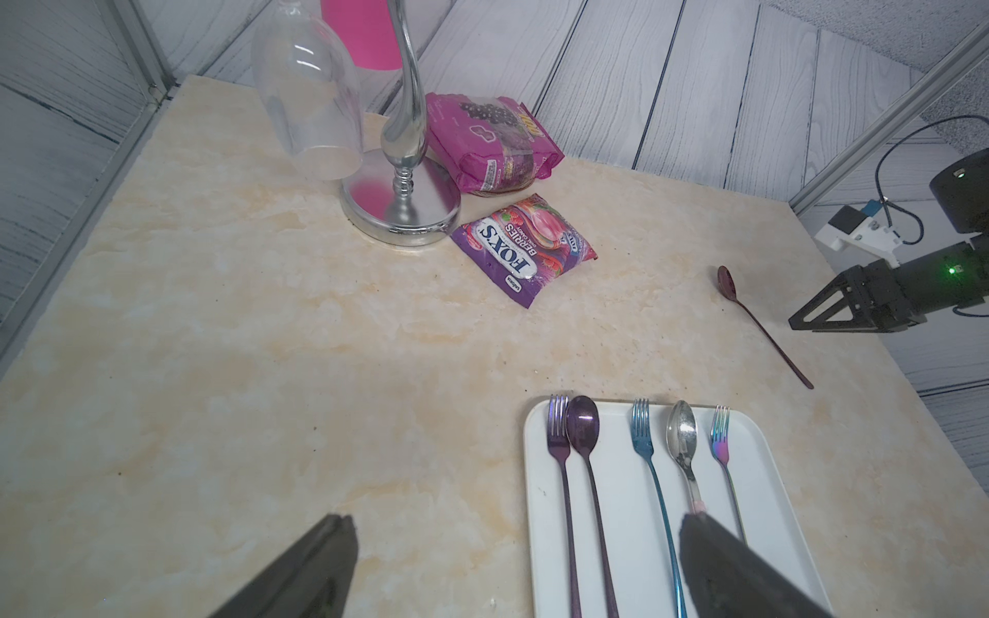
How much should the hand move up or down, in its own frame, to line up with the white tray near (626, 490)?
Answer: Down by 20 centimetres
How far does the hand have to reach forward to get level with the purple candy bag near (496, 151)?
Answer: ~40 centimetres
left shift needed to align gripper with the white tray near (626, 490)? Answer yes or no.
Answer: No
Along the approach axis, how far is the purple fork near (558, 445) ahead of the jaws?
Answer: ~18 centimetres
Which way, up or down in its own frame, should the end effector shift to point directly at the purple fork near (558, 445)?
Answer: Down
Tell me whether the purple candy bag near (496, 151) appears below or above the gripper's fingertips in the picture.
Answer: Above
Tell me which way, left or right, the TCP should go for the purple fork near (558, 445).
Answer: Right
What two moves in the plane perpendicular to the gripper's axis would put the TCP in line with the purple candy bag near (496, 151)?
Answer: Left by 1 centimetre; up by 7 centimetres
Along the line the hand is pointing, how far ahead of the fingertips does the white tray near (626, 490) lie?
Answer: ~17 centimetres
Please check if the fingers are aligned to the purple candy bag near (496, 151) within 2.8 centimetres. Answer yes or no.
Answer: No
